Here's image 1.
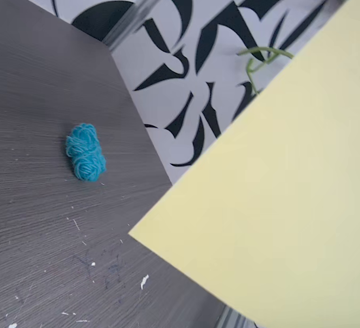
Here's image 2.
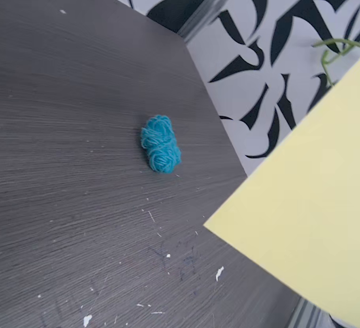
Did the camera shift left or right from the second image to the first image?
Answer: right
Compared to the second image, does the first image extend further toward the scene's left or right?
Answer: right
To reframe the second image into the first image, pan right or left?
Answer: right
